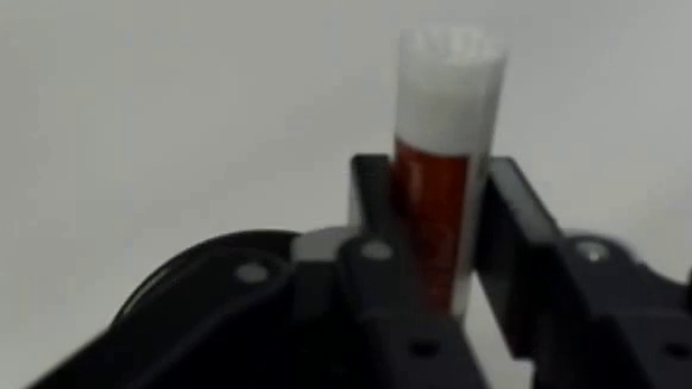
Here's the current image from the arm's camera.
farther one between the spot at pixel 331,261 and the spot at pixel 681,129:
spot at pixel 681,129
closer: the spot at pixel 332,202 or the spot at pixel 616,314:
spot at pixel 616,314
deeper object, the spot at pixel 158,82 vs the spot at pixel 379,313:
spot at pixel 158,82
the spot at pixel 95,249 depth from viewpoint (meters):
0.345
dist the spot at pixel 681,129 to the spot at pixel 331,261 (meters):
0.343
